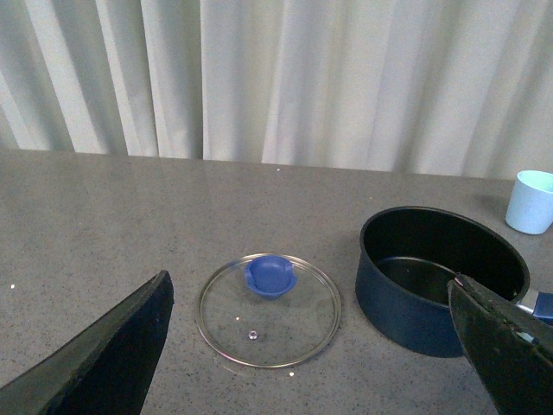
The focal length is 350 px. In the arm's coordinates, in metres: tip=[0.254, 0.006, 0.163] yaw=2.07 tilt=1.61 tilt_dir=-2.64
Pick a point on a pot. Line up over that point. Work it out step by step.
Pot: pixel (416, 248)
Where the gripper would land: below the image
Error right in the image ≈ 0.188 m
Error up in the image ≈ 0.312 m
Image right, in the arm's axes = (cos(yaw), sin(yaw)) = (cos(2.07), sin(2.07)) = (-0.479, 0.878)
Image up, in the arm's axes = (-sin(yaw), cos(yaw)) = (-0.878, -0.479)
Move = error right × image right + error up × image up = 0.188 × (-0.479, 0.878) + 0.312 × (-0.878, -0.479) = (-0.364, 0.016) m
New position = tip + move = (0.254, 0.006) + (-0.364, 0.016) = (-0.110, 0.022) m
Distance to move = √((-0.364)² + 0.016²) = 0.364 m
Already lined up (within 0.02 m)? 0.364 ≥ 0.02, so no
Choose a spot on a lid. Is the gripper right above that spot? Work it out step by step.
Lid: pixel (257, 328)
Where the gripper would land: below the image
Error right in the image ≈ -0.021 m
Error up in the image ≈ 0.197 m
Image right, in the arm's axes = (cos(yaw), sin(yaw)) = (cos(2.07), sin(2.07)) = (-0.479, 0.878)
Image up, in the arm's axes = (-sin(yaw), cos(yaw)) = (-0.878, -0.479)
Move = error right × image right + error up × image up = -0.021 × (-0.479, 0.878) + 0.197 × (-0.878, -0.479) = (-0.163, -0.113) m
New position = tip + move = (0.254, 0.006) + (-0.163, -0.113) = (0.091, -0.107) m
Distance to move = √((-0.163)² + (-0.113)²) = 0.198 m
Lined up (within 0.02 m)? 0.198 ≥ 0.02, so no
